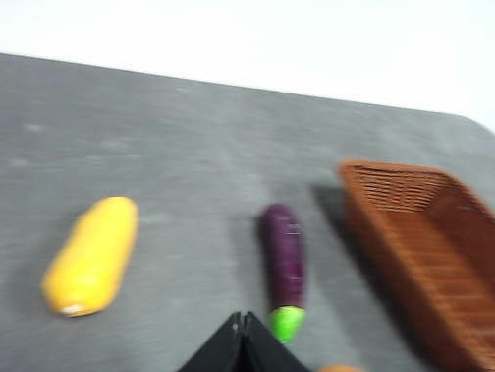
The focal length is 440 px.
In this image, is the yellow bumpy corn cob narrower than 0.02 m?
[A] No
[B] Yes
A
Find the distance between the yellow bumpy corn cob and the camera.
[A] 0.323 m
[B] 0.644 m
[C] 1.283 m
A
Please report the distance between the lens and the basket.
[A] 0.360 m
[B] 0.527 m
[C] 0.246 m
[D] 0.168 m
B
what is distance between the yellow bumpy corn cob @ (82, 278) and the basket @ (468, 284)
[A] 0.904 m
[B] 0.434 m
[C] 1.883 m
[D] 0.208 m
B
